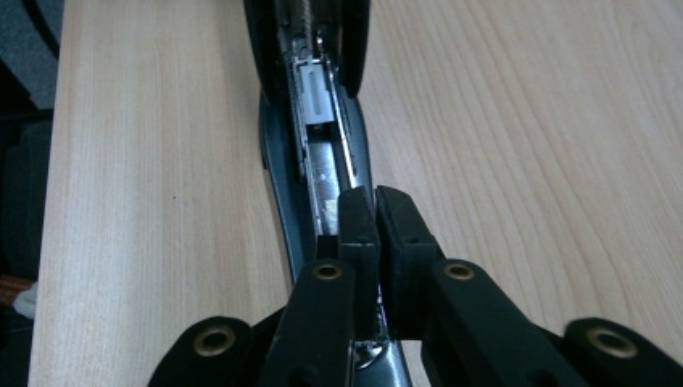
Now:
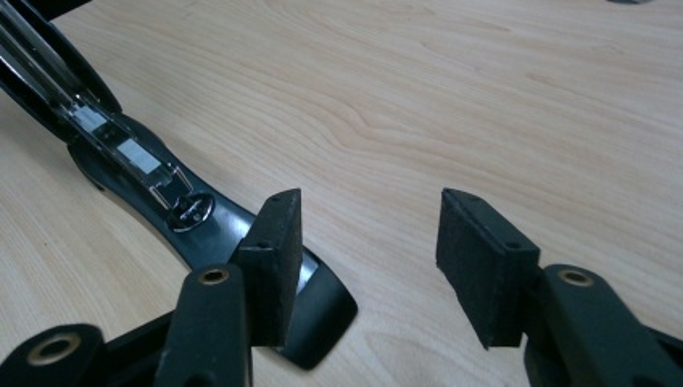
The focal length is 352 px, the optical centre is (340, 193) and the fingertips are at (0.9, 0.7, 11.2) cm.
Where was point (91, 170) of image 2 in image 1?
[271, 139]
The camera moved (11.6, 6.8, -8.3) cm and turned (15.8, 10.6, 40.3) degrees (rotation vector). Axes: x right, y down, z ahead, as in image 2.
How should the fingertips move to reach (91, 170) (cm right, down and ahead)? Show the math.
Match in image 1: (271, 139)
Lens distortion: small
Without the rotation = (271, 139) rotated by (-15.8, -10.6, -40.3) degrees = (217, 314)
Disparity in y = 314 − 170 = 144 px
Pixels from centre = 314 − 193 = 121 px
Depth = (focal length × move down − pixels from centre × move ahead) / disparity = (352 × 6.8 − 121 × (-8.3)) / 144 = (2393.6 − (-1004.3)) / 144 = 3397.9 / 144 = 23.6 cm
Right of the camera ≈ -17.0 cm
Down from the camera ≈ -1.6 cm
Offset = (right, down, depth) − fingertips = (-17.0, -1.6, 23.6) − (0.9, 0.7, 11.2) = (-17.9, -2.3, 12.4) cm
Between the fingers? no
